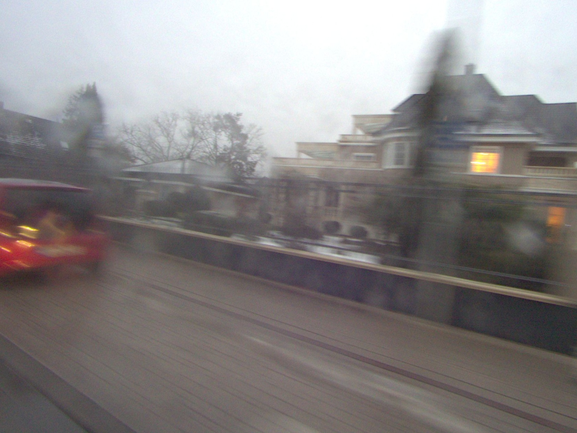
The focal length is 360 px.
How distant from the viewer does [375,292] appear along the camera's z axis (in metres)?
6.00

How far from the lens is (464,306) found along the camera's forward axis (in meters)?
5.13

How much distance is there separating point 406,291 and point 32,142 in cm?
4069

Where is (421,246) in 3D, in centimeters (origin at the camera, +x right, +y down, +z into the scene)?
(249, 53, 648)

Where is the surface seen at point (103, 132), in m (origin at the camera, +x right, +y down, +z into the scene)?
(-5.36, -2.35, 10.78)

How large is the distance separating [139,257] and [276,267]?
3.33m

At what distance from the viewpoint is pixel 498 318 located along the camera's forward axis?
4874 mm

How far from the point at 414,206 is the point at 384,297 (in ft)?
6.21

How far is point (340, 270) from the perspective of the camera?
20.9ft

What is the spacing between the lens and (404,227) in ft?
22.5

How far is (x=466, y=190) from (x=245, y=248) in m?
4.51

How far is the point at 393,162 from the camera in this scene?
84.8 feet

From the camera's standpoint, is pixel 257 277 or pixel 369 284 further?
pixel 257 277

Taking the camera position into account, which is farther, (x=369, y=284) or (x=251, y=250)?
(x=251, y=250)

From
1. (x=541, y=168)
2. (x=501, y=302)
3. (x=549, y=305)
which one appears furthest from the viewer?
(x=541, y=168)

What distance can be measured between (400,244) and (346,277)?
54.3 inches

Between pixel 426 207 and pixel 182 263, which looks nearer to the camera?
pixel 426 207

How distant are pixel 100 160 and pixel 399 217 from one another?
8.76 m

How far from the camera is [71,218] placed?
551cm

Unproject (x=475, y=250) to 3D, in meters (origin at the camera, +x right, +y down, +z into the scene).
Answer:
(4.35, 0.76, 8.02)

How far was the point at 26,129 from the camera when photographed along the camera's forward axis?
3673cm

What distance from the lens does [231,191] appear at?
8.15 metres

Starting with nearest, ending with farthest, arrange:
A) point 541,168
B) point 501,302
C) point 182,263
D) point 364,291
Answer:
point 501,302 < point 364,291 < point 182,263 < point 541,168
